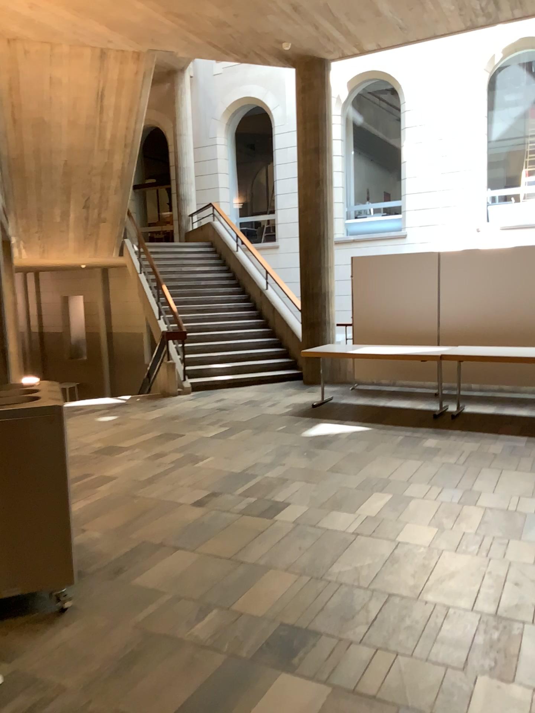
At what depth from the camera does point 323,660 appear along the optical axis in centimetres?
240

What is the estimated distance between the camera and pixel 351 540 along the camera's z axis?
11.5 ft

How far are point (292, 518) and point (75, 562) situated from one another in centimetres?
136

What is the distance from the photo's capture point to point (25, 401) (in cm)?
301

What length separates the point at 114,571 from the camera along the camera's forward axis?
10.5 feet

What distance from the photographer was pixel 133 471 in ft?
16.2

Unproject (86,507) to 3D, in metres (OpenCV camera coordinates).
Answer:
(-1.27, 1.11, 4.16)

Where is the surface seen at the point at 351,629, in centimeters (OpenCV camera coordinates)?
(37, 124, 260)

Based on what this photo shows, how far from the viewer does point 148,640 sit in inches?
101

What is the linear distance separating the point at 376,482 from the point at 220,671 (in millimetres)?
2362

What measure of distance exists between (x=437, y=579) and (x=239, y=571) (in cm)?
103

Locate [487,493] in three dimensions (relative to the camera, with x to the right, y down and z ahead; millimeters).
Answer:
(1551, 1012, 4145)

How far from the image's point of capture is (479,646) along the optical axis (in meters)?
2.45

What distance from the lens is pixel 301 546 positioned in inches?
136

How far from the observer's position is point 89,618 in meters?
2.74
